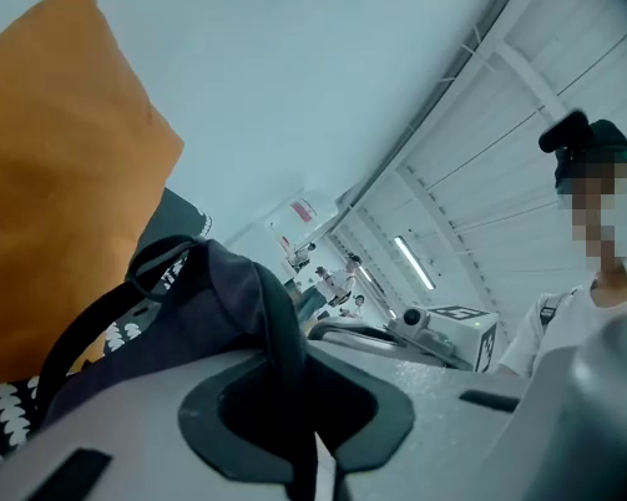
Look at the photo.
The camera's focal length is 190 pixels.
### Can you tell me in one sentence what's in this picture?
It's a tilted view inside a bright white room with a ribbed ceiling, showing dark fabric with a strap, a large orange item, a person in a white top and dark cap, and more people in the background.

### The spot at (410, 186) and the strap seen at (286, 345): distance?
roughly 9.9 feet

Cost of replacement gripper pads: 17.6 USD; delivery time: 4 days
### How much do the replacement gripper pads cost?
The replacement gripper pads cost 17.6 USD.

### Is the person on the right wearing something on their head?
Yes, a dark cap.

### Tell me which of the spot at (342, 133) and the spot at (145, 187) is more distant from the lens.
the spot at (342, 133)

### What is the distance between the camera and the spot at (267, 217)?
roughly 4.4 feet

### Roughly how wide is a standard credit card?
A standard credit card is about 8.6 centimetres wide.

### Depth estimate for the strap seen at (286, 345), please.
roughly 0.3 feet

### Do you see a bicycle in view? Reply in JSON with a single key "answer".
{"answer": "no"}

